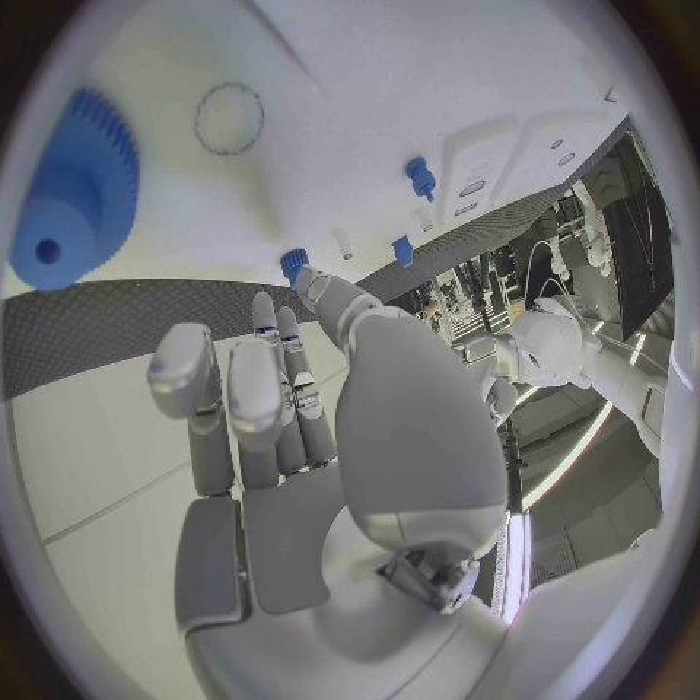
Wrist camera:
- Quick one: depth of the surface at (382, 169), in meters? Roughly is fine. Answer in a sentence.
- The distance from the camera to the surface at (382, 169) is 0.10 m.
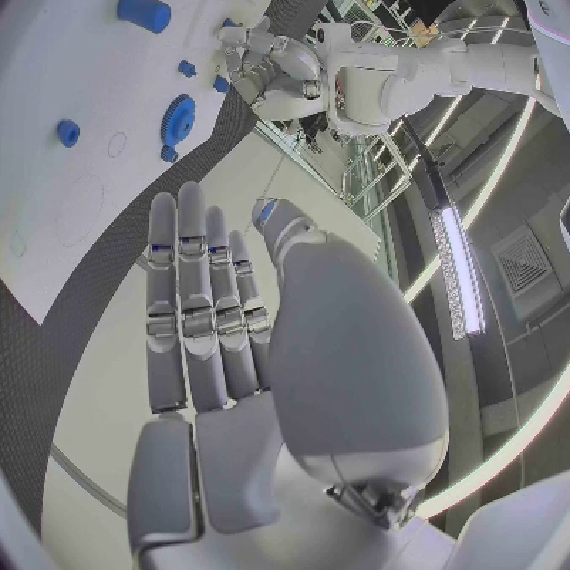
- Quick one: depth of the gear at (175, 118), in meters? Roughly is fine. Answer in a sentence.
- The distance from the camera to the gear at (175, 118) is 0.19 m.
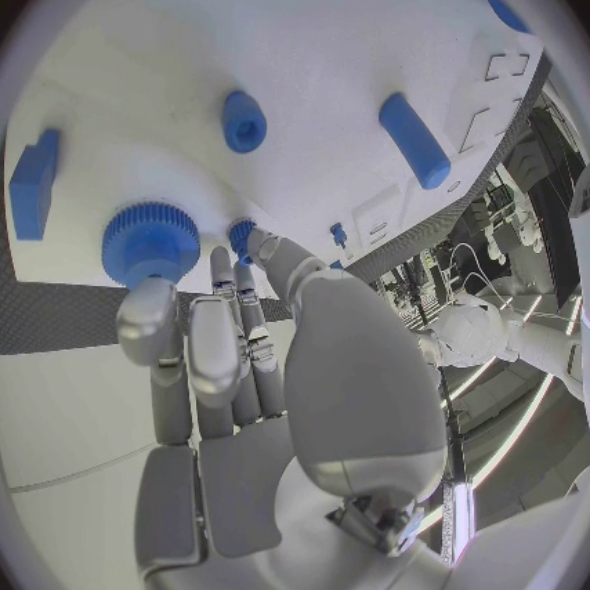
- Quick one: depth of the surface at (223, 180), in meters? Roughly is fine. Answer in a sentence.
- The distance from the camera to the surface at (223, 180) is 0.09 m.
